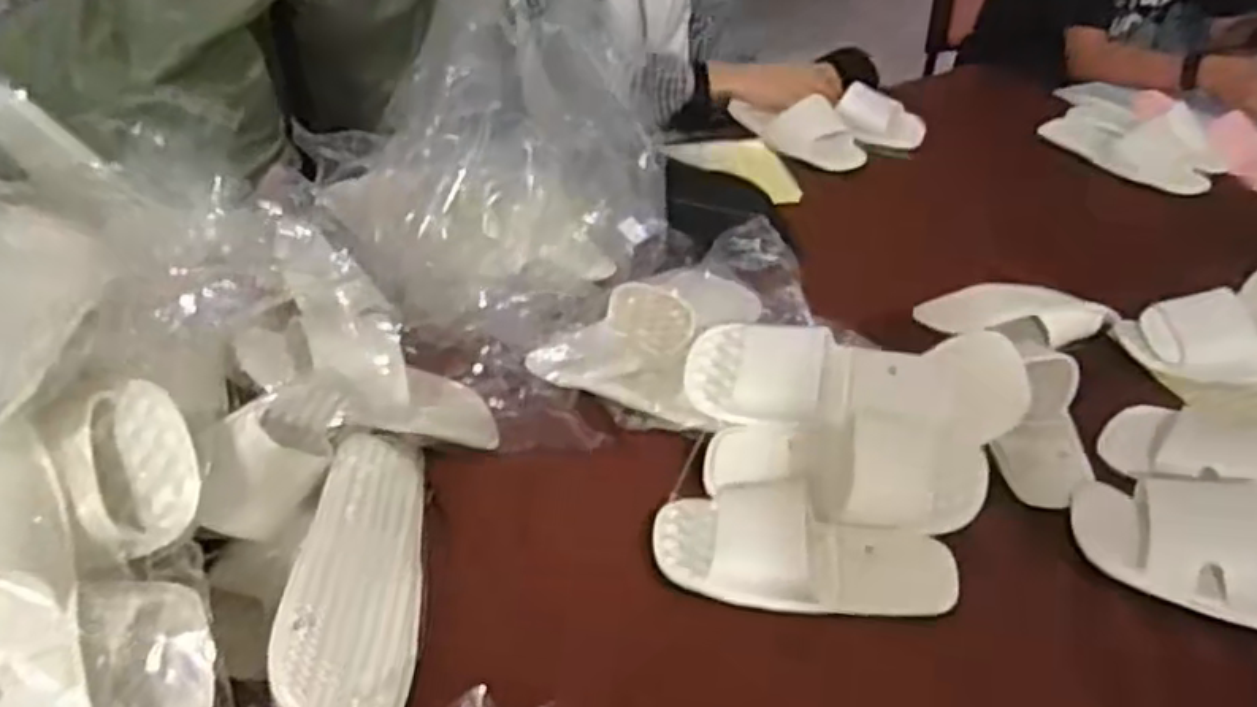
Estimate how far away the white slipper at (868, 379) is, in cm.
85.9
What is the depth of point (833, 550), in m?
0.73
